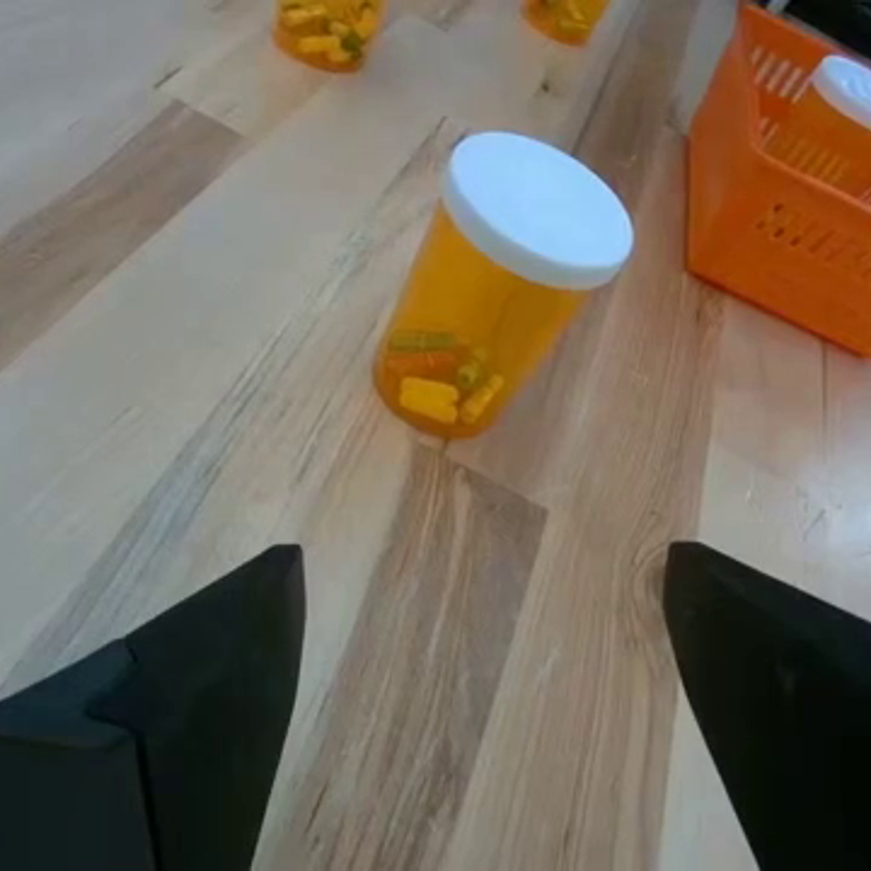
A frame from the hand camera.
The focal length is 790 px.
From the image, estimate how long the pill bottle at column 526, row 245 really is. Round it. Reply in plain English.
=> My estimate is 3 inches.
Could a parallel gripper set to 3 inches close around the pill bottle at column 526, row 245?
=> yes
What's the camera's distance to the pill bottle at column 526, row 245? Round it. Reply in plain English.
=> Approximately 6 inches.
